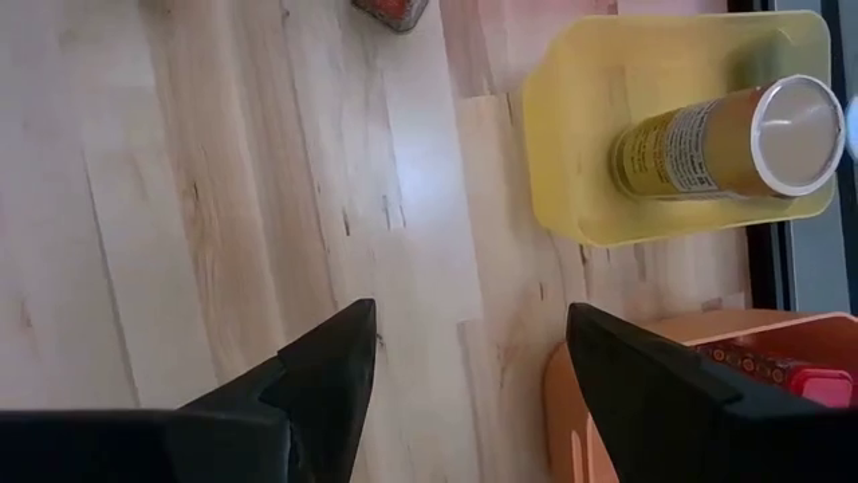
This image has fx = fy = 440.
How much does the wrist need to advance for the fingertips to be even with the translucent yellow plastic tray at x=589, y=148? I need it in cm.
Approximately 22.1 cm.
